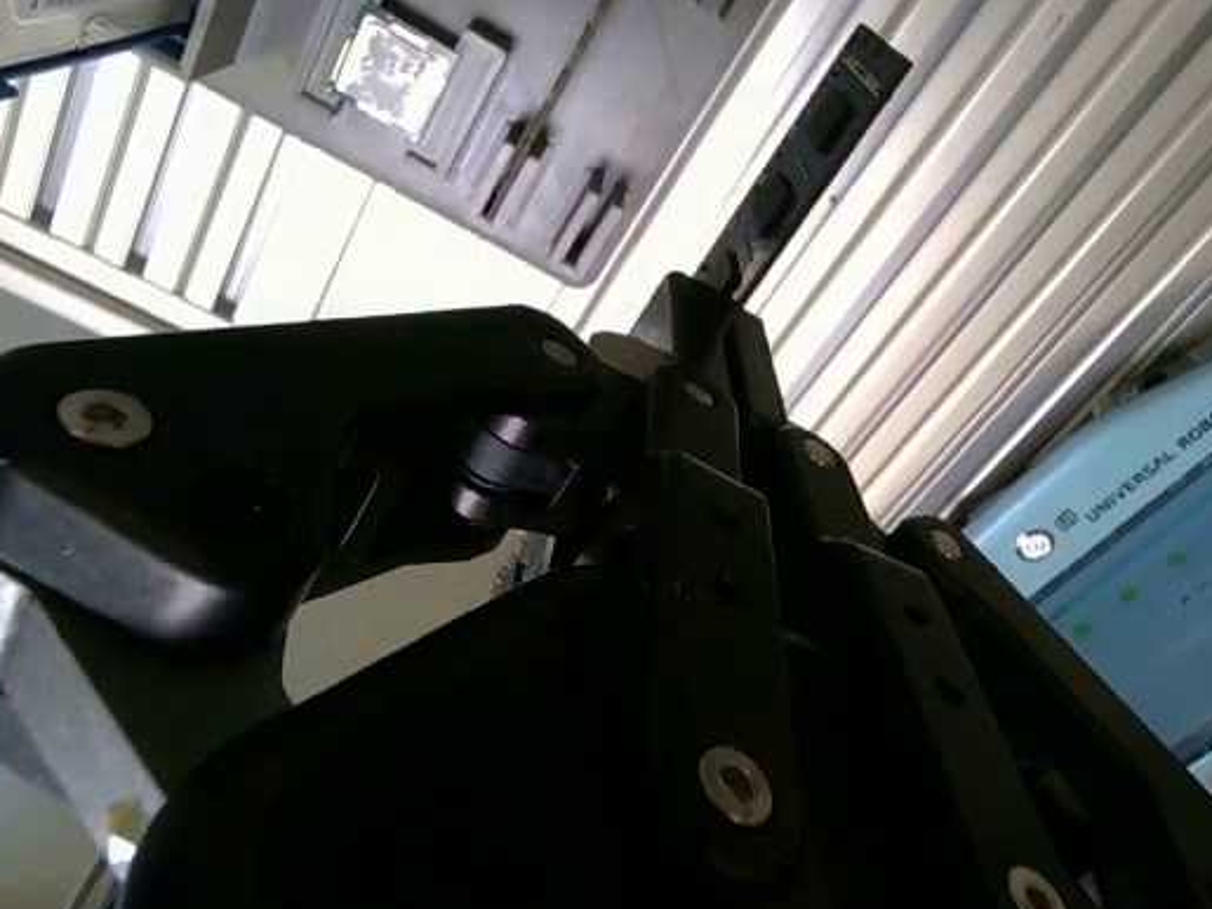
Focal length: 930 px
(1) After mirroring the image left-to-right, is the square silver processor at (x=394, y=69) on the left or right side?
Solution: right
(2) Turning the picture 90 degrees clockwise into portrait, which half would hold the square silver processor, the top or bottom?
Solution: top
